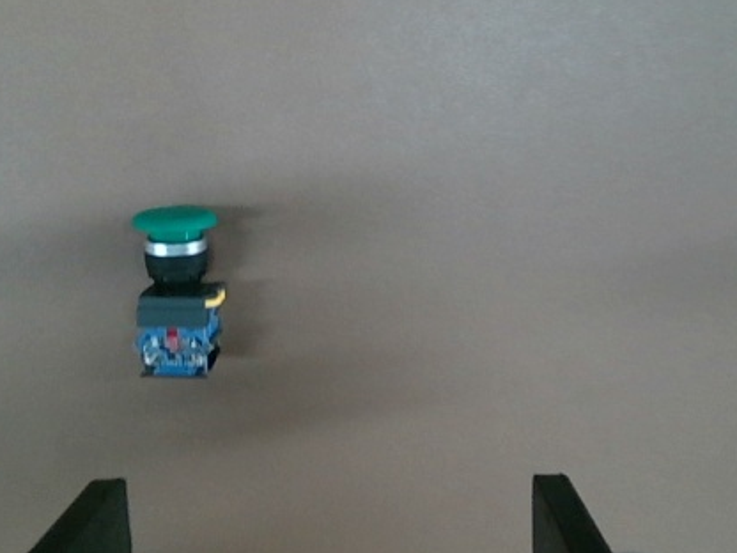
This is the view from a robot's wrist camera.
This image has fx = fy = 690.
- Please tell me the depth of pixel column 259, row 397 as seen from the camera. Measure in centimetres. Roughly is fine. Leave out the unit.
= 36
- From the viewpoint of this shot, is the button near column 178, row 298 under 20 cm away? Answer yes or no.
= no
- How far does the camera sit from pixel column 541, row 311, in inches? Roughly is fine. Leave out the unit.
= 14
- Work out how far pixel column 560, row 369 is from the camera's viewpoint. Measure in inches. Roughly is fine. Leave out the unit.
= 14
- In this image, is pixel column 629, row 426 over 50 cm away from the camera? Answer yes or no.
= no
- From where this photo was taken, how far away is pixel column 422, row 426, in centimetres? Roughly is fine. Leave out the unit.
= 36
